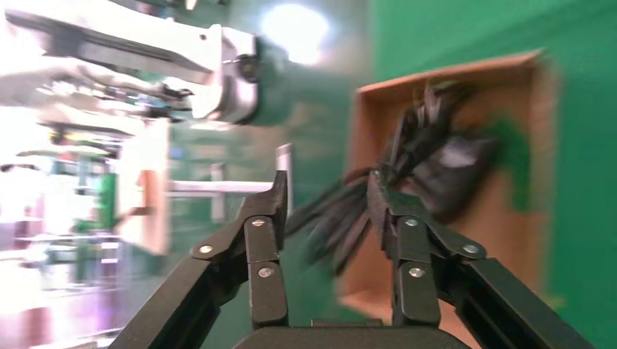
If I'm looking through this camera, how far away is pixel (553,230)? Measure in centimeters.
That's 25.9 cm.
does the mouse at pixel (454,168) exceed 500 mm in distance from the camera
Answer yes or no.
no
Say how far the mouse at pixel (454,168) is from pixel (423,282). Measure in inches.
Around 10.5 in.
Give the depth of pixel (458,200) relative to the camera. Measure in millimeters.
About 321 mm.
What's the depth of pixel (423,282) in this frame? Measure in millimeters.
Approximately 87 mm.
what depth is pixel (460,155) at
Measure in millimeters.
Estimated at 318 mm.
